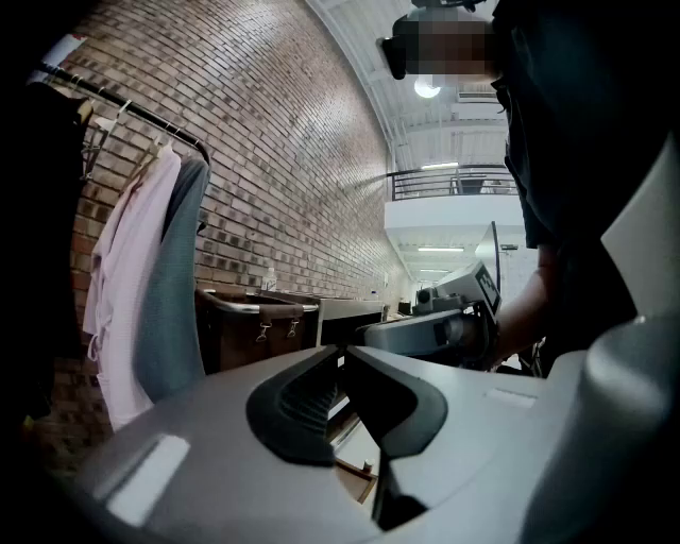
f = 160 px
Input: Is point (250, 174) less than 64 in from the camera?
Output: yes
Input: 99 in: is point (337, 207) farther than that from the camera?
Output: no
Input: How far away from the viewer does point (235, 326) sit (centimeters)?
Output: 35.4 cm or so.
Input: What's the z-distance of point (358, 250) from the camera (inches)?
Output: 81.2 in.
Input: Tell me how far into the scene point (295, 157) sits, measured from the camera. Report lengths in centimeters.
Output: Roughly 101.5 cm from the viewpoint.
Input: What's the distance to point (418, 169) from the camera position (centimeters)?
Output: 319.8 cm, roughly.
